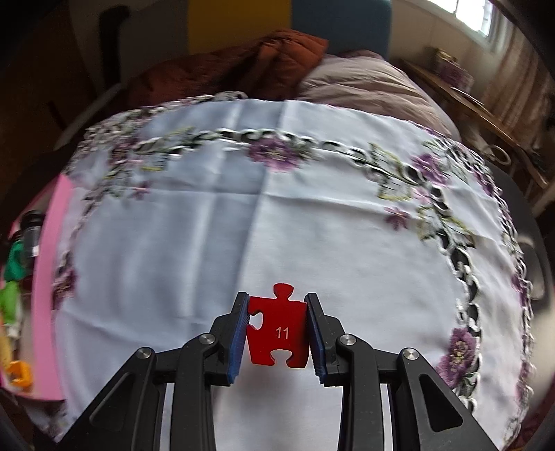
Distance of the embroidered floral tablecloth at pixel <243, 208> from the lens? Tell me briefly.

The embroidered floral tablecloth at pixel <243, 208> lies at roughly 18.0 cm from the camera.

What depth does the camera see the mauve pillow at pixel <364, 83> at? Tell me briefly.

In camera coordinates, the mauve pillow at pixel <364, 83> has a depth of 33.4 cm.

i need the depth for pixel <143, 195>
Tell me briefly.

Measured from the camera, pixel <143, 195> is 18.5 cm away.

